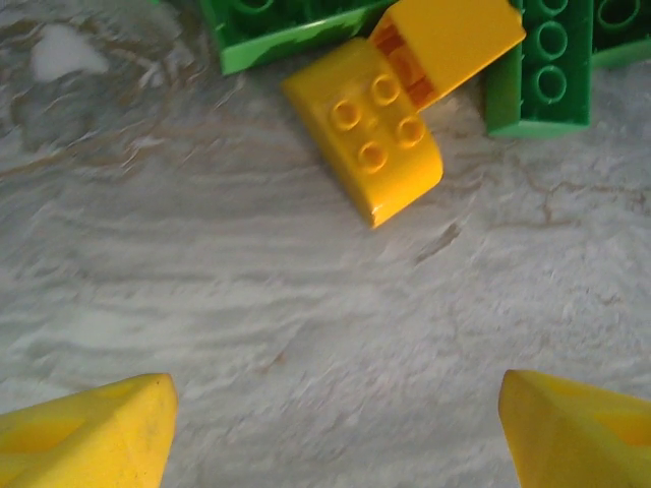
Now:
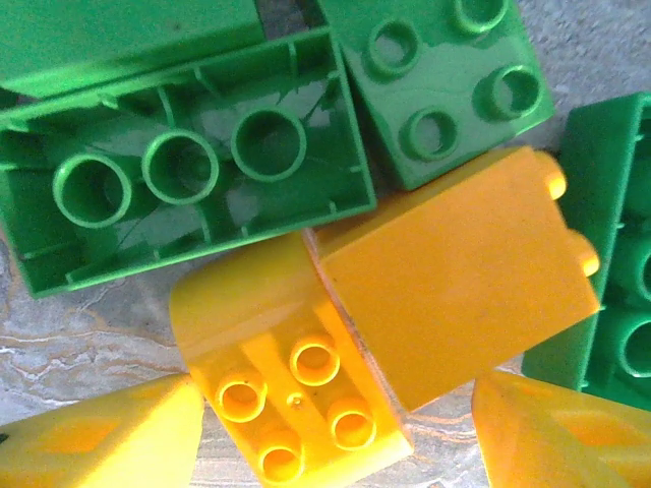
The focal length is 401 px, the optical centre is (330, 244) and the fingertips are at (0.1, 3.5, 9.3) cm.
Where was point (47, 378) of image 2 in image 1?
[192, 159]
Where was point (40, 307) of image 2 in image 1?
[186, 107]
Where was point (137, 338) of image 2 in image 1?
[253, 125]
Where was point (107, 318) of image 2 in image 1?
[232, 113]
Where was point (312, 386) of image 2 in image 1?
[384, 110]
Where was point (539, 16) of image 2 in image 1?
out of view
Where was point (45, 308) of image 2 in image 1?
[190, 108]
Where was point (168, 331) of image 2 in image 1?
[274, 120]
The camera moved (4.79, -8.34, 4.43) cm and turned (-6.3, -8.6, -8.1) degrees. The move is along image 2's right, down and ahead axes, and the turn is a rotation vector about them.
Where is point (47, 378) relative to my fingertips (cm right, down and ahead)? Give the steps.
In image 1: (192, 159)
Lens distortion: small
With the camera's turn undone = (192, 159) rotated by (6.3, 8.6, 8.1) degrees = (269, 101)
Shift in y = 101 - 378 = -277 px
Pixels from centre = 101 - 244 = -143 px
Depth = (focal length * move down - pixels from centre * move ahead) / shift = (401 * (-8.34) - (-143) * 4.43) / (-277) = (-3344.34 - (-633.49)) / (-277) = -2710.85 / (-277) = 9.8 cm
Right of the camera = (x - centre x) * depth / focal length = (47 - 330) * 9.8 / 401 = -6.9 cm
Down from the camera = (y - centre y) * depth / focal length = (378 - 244) * 9.8 / 401 = 3.3 cm
From the fingertips = (right, down, depth) - fingertips = (-6.9, 3.3, 9.8) - (0.1, 3.5, 9.3) = (-7.0, -0.2, 0.5) cm
Is that point where the fingertips would close? no
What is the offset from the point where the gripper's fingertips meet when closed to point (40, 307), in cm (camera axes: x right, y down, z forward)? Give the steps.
In image 1: (186, 107)
Lens distortion: small
With the camera's turn undone = (186, 107) rotated by (6.3, 8.6, 8.1) degrees = (269, 47)
Shift in y = 47 - 307 = -260 px
Pixels from centre = 47 - 244 = -197 px
Depth = (focal length * move down - pixels from centre * move ahead) / shift = (401 * (-8.34) - (-197) * 4.43) / (-260) = (-3344.34 - (-872.71)) / (-260) = -2471.63 / (-260) = 9.5 cm
Right of the camera = (x - centre x) * depth / focal length = (40 - 330) * 9.5 / 401 = -6.9 cm
Down from the camera = (y - centre y) * depth / focal length = (307 - 244) * 9.5 / 401 = 1.5 cm
From the fingertips = (right, down, depth) - fingertips = (-6.9, 1.5, 9.5) - (0.1, 3.5, 9.3) = (-7.0, -2.0, 0.2) cm
Is that point where the fingertips would close? no
